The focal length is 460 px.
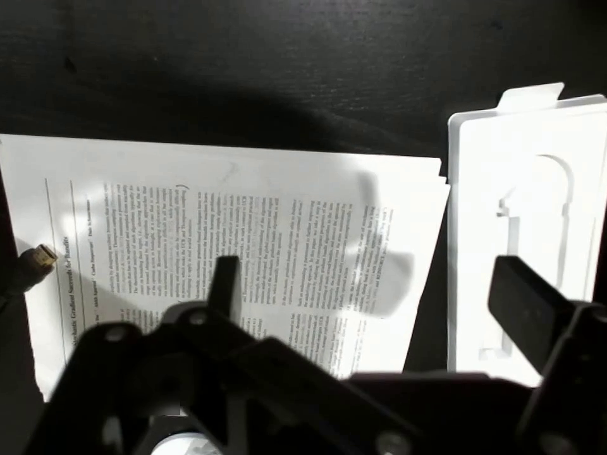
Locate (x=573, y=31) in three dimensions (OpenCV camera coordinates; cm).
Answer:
(15.5, -11.3, 27.6)

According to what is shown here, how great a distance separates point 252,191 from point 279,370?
0.719ft

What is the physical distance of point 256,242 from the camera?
315mm

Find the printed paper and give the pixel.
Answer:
(253, 220)

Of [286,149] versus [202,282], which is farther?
[202,282]

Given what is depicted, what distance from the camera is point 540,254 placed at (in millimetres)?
323

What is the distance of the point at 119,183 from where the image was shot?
0.295 m

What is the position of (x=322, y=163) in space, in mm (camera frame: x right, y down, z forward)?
(12, -41, 296)

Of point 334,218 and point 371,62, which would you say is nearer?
point 371,62

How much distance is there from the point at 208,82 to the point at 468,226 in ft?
0.623

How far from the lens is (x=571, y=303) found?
131 millimetres

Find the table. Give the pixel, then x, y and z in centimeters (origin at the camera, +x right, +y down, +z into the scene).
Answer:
(253, 70), at (-3.0, -9.4, 27.5)

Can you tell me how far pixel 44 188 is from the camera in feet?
0.966

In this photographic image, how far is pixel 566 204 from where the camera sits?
310 millimetres

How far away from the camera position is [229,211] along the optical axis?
0.305 metres

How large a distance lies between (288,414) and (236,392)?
0.055 ft

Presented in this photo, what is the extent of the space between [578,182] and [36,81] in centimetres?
34.0

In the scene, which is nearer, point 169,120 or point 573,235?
point 169,120

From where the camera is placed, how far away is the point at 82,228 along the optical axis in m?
0.306
